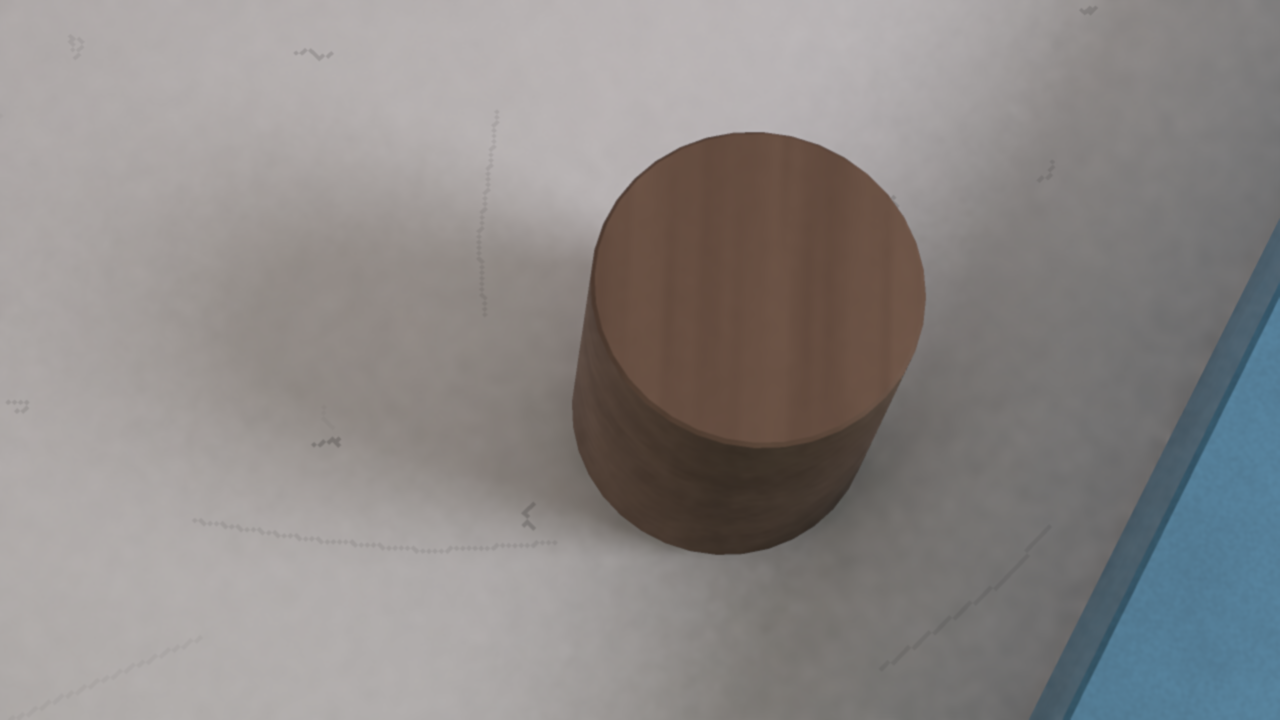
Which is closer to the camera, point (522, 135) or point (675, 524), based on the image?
point (675, 524)

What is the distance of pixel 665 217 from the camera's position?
0.373 meters

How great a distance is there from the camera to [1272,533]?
0.368 meters

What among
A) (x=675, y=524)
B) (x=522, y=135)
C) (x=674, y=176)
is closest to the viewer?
(x=674, y=176)

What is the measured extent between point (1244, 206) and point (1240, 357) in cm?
6.2

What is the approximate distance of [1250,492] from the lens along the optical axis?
1.212 feet

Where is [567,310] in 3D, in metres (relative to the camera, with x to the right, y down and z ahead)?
(-0.010, -0.007, 0.423)

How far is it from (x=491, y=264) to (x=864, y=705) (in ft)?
0.270

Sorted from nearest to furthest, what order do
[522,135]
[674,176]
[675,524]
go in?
[674,176] → [675,524] → [522,135]

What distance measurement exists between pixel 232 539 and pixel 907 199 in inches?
4.31

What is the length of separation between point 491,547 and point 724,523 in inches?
1.38

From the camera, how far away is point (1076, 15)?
17.47 inches

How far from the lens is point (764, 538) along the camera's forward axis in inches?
16.01

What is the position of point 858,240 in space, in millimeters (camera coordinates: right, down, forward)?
(28, -15, 374)

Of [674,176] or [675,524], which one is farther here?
[675,524]

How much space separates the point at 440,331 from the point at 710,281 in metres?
0.063

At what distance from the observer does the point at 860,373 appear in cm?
36.8

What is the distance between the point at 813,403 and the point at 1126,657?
49 millimetres

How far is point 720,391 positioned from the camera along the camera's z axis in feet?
1.201

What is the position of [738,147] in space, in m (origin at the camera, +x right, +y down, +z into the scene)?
(0.013, -0.027, 0.377)

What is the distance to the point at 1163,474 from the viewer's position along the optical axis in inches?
15.75

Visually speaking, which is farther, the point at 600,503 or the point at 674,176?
the point at 600,503

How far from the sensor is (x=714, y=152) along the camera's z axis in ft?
1.235
